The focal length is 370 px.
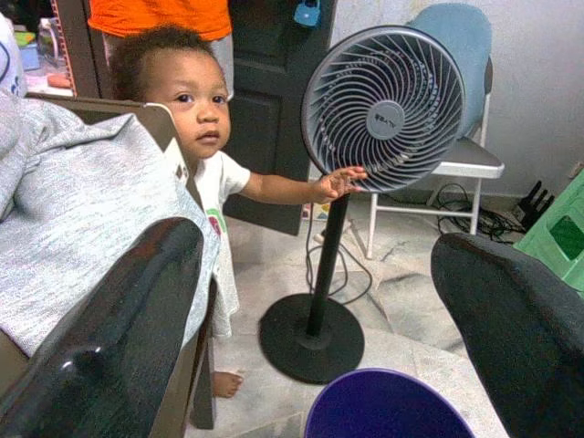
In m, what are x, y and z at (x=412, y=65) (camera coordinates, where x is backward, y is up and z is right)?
(-0.551, 0.232, 0.172)

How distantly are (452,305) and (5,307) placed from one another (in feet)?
0.586

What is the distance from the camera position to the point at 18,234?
0.608ft

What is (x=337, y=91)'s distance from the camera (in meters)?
0.560

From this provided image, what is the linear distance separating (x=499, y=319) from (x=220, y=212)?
598 millimetres

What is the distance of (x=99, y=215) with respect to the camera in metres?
0.205

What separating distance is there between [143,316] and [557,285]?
75 mm

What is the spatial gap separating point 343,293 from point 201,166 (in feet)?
2.455

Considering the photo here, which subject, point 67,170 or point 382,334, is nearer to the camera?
point 67,170

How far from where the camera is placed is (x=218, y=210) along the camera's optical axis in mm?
631

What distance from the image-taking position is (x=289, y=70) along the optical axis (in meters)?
1.079

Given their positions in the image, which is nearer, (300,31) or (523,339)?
(523,339)

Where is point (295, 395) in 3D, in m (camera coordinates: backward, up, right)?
(-0.905, -0.426, -0.005)

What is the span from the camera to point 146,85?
0.470m

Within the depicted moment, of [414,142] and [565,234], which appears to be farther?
[565,234]

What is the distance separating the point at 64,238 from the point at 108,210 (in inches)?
1.19

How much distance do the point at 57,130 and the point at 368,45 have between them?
42.9 centimetres

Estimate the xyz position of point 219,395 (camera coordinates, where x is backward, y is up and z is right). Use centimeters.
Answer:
(-87.3, -41.1, -18.3)

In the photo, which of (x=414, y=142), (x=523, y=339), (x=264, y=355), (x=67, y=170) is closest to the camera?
(x=523, y=339)

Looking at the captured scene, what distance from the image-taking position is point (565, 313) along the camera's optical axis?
2.42 inches

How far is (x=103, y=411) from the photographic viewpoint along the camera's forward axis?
5.8 centimetres

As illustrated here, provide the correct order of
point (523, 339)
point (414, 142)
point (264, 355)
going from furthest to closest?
1. point (264, 355)
2. point (414, 142)
3. point (523, 339)

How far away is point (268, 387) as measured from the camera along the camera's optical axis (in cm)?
91.3
